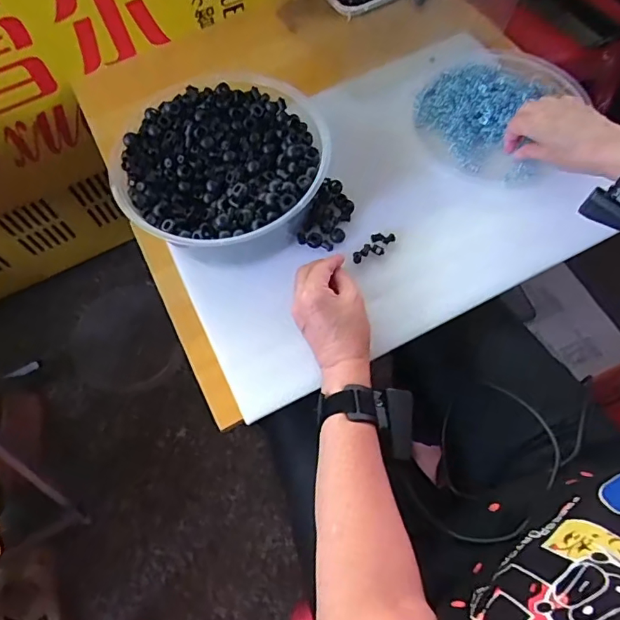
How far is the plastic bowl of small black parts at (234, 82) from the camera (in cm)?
57.4
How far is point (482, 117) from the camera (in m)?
0.59
